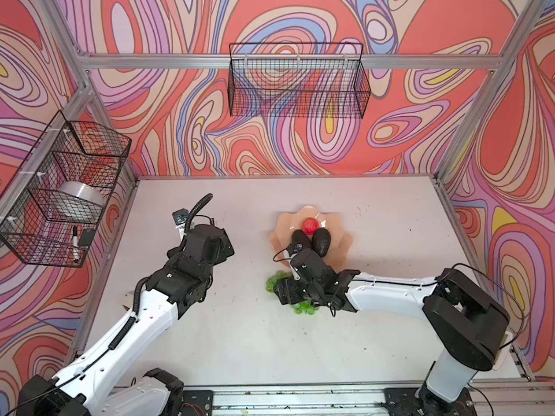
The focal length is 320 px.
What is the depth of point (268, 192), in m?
1.275
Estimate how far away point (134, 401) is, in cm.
55.0
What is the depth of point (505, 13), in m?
0.852
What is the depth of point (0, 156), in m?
0.666
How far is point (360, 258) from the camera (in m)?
1.018
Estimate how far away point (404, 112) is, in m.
1.074
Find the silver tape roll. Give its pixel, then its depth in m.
(79, 199), 0.711 m
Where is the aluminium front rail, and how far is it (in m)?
(542, 406), 0.770 m
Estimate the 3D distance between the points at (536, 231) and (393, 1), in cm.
69.7
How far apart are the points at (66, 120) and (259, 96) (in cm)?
54.6
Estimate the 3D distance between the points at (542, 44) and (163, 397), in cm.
121.2
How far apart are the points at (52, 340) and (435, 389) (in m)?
0.896
